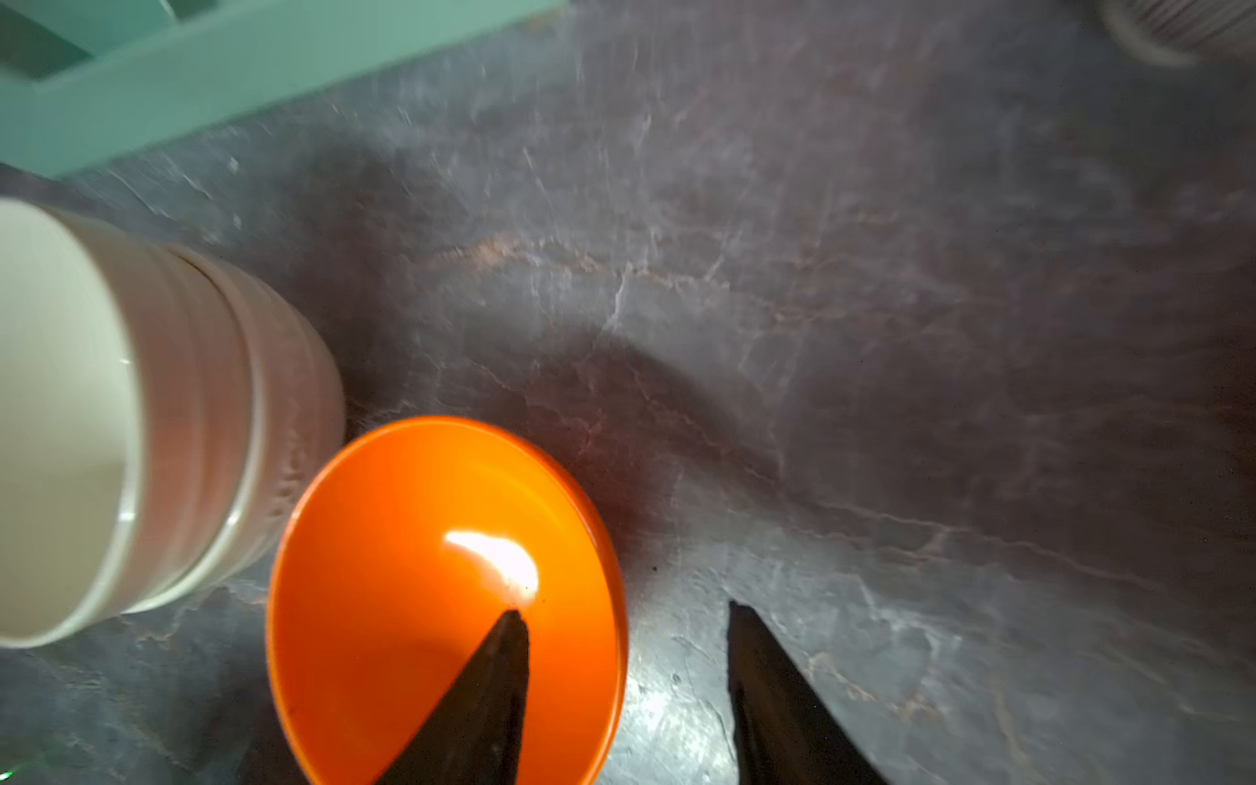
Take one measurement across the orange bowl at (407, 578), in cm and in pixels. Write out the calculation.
Real size ≈ 10.4 cm
Opposite edges: (268, 600), (625, 600)
Apparent size = 625 - 268 = 357 px
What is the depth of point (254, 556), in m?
0.151
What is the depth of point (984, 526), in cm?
14.6
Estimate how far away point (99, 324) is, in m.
0.110
